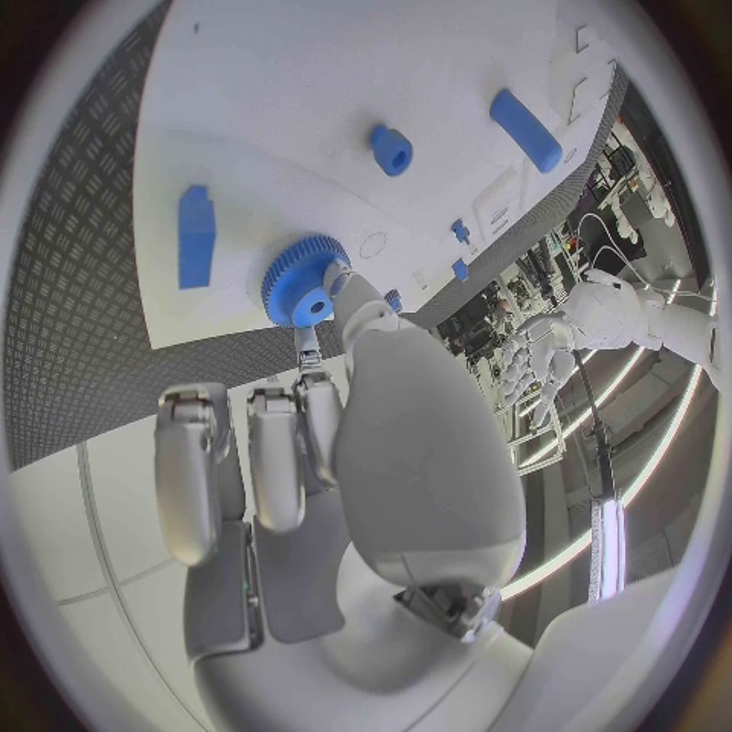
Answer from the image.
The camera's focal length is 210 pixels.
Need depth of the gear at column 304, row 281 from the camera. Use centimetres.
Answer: around 11.4 centimetres
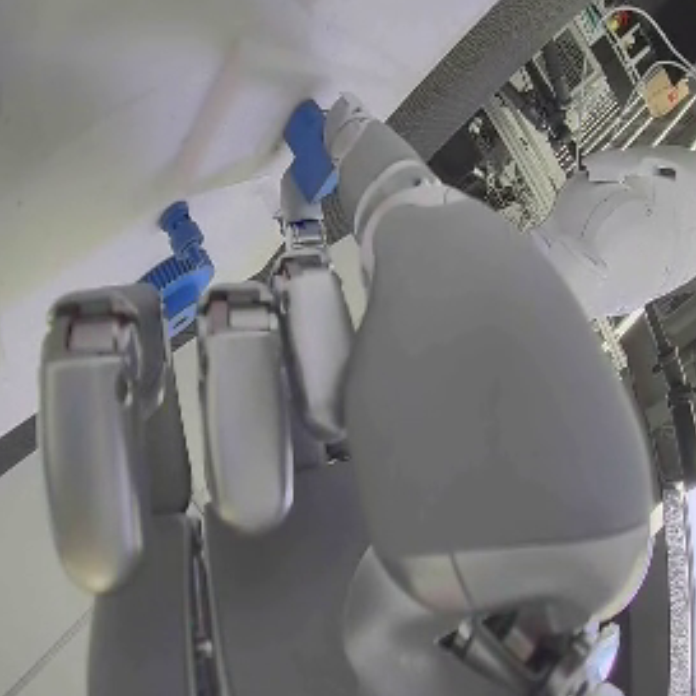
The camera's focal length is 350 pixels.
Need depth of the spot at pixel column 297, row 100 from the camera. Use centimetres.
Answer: around 12.6 centimetres
